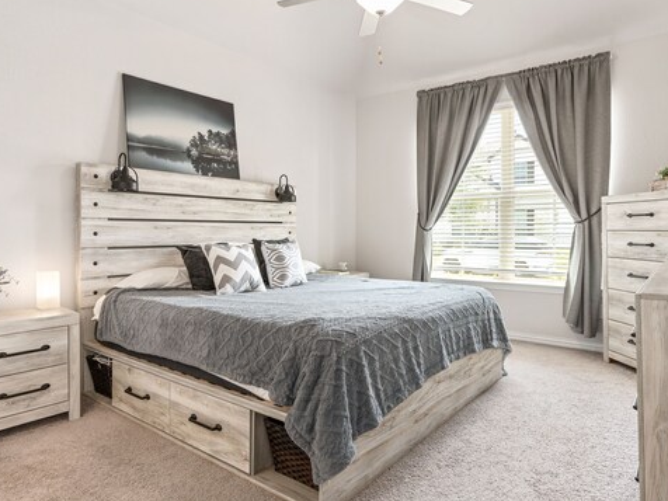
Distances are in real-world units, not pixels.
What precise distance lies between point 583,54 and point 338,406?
157 inches

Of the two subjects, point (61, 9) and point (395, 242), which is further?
point (395, 242)

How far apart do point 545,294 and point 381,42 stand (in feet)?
9.96

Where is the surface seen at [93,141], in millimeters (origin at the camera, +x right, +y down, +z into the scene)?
(-1690, -773, 3211)

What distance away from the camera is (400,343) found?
212 centimetres

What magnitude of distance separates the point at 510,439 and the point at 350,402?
1165 millimetres

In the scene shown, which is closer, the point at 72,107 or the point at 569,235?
the point at 72,107

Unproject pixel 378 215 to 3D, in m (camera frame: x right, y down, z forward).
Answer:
(0.53, -0.42, 5.39)

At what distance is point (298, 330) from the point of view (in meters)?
1.95

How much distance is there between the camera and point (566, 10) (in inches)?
148

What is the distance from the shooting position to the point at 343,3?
4207mm

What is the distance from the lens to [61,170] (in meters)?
3.05

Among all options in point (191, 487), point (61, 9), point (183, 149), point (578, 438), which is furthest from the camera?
point (183, 149)

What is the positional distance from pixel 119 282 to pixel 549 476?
9.14 ft

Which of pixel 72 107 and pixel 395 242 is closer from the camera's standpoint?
pixel 72 107

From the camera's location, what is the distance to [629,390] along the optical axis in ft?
10.2

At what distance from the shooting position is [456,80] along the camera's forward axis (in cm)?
477

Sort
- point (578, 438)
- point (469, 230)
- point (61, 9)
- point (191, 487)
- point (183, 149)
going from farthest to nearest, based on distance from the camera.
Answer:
point (469, 230)
point (183, 149)
point (61, 9)
point (578, 438)
point (191, 487)

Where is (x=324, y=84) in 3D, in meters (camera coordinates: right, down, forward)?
(-0.10, -1.87, 5.07)

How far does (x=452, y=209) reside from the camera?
4.96 metres

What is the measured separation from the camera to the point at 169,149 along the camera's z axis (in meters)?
3.57

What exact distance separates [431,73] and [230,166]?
243 centimetres

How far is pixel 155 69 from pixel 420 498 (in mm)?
3395
